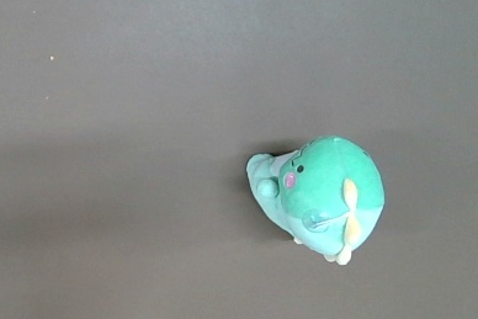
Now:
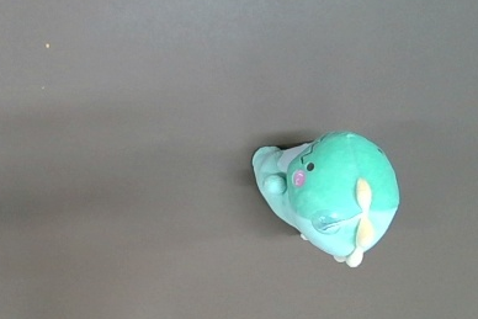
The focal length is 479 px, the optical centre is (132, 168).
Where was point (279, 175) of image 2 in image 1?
[271, 179]
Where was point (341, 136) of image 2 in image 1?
[329, 140]
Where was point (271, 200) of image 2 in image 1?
[265, 204]
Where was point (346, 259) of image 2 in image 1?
[336, 257]
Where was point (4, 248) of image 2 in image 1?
[7, 252]
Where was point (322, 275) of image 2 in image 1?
[315, 280]
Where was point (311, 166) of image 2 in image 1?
[300, 169]
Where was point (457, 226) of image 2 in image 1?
[444, 231]
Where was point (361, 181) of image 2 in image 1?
[348, 181]
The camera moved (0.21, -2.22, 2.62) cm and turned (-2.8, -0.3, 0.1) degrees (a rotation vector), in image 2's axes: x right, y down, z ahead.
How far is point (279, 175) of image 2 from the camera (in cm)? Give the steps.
Same point in image 1: (271, 179)
Lens distortion: small
Without the rotation = (271, 179) rotated by (2.8, 0.3, -0.1) degrees = (274, 155)
Disparity in y = 155 - 175 = -20 px
Pixels from centre = 155 - 168 = -13 px
Depth = (focal length * move down - pixels from centre * move ahead) / disparity = (479 * (-2.22) - (-13) * 2.62) / (-20) = (-1063.38 - (-34.06)) / (-20) = -1029.32 / (-20) = 51.5 cm
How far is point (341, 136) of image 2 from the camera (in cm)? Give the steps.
Same point in image 1: (329, 140)
Lens distortion: small
Without the rotation = (329, 140) rotated by (2.8, 0.3, -0.1) degrees = (333, 116)
Disparity in y = 116 - 136 = -20 px
Pixels from centre = 116 - 168 = -52 px
Depth = (focal length * move down - pixels from centre * move ahead) / disparity = (479 * (-2.22) - (-52) * 2.62) / (-20) = (-1063.38 - (-136.24)) / (-20) = -927.14 / (-20) = 46.4 cm
